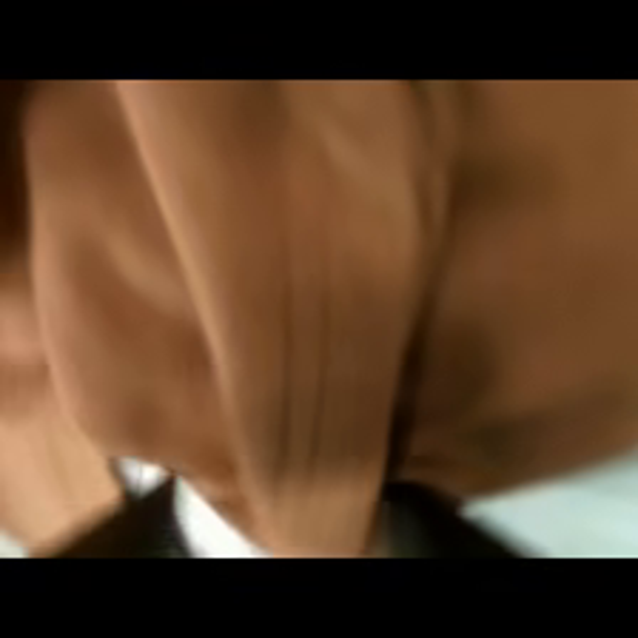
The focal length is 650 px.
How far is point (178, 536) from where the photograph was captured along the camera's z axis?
174 mm

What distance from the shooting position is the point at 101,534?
0.466 feet

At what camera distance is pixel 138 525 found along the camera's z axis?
0.147 meters

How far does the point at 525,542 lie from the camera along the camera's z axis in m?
0.170
